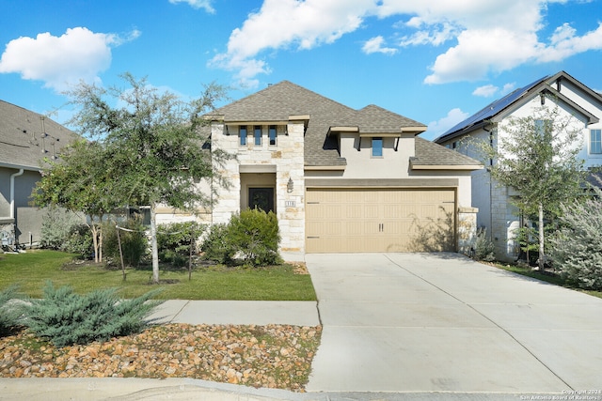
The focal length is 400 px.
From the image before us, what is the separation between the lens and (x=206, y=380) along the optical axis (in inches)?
150

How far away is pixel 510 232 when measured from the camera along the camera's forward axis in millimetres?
13547

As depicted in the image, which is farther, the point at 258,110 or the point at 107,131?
the point at 258,110

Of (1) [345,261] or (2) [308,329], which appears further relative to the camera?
(1) [345,261]

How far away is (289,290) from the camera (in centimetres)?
798

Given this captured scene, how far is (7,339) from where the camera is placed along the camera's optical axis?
4.76 meters

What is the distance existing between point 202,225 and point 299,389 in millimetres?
9704

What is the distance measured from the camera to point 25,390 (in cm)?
363

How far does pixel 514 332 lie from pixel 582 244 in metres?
4.55

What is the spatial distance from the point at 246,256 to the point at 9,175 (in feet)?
33.5

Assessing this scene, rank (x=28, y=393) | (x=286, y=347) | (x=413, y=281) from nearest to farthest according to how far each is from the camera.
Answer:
(x=28, y=393) < (x=286, y=347) < (x=413, y=281)

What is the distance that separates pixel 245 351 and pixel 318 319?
1.71m

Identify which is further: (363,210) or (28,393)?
(363,210)

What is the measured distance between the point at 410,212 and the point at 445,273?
4.04 m

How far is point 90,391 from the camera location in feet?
12.0

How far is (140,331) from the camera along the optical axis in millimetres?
4945

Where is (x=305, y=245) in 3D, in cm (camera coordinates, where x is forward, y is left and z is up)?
(1389, -15, -156)

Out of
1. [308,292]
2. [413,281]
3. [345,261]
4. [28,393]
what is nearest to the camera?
[28,393]

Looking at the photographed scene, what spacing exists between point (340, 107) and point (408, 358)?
13.9 meters

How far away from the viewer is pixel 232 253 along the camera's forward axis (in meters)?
11.0

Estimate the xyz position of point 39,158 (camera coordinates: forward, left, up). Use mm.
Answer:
(16891, 10983, 1781)

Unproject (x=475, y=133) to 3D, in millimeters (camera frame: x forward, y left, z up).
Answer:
(17531, -7620, 2917)

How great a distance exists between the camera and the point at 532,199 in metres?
10.9
